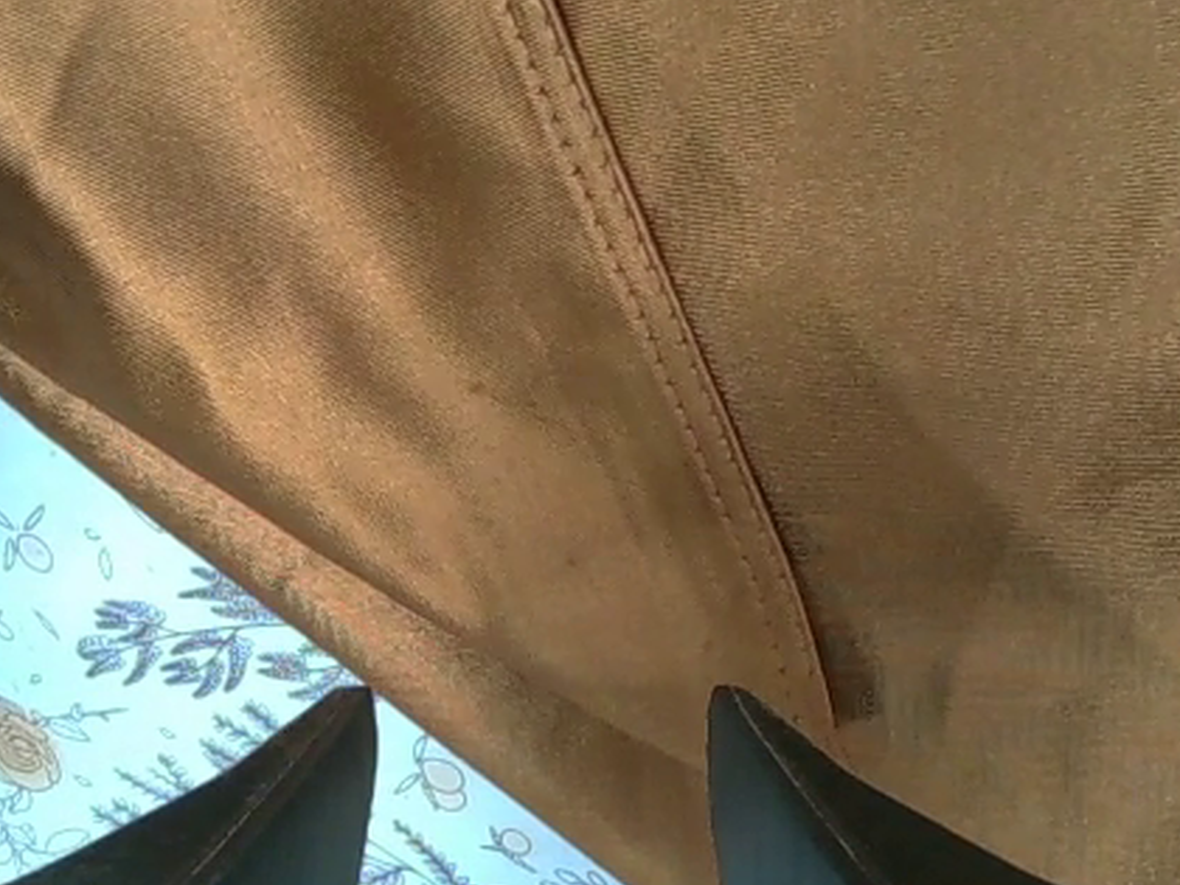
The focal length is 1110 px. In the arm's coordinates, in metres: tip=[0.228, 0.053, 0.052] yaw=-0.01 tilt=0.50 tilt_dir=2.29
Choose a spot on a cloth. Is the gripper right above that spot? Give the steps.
Cloth: at (875, 304)
Spot straight below the gripper: (615, 589)
Error right in the picture ≈ 0.034 m
Error up in the picture ≈ 0.048 m
Picture right, in the arm's axes = (cos(yaw), sin(yaw)) = (cos(-0.01), sin(-0.01)) = (1.000, -0.010)
Picture up, in the arm's axes = (-sin(yaw), cos(yaw)) = (0.010, 1.000)
Move = error right × picture right + error up × picture up = 0.034 × (1.000, -0.010) + 0.048 × (0.010, 1.000) = (0.034, 0.048) m
Goal = tip + move = (0.228, 0.053) + (0.034, 0.048) = (0.262, 0.101) m
Length of the move = √(0.034² + 0.048²) = 0.059 m
Lined up (within 0.02 m)? 0.059 ≥ 0.02, so no
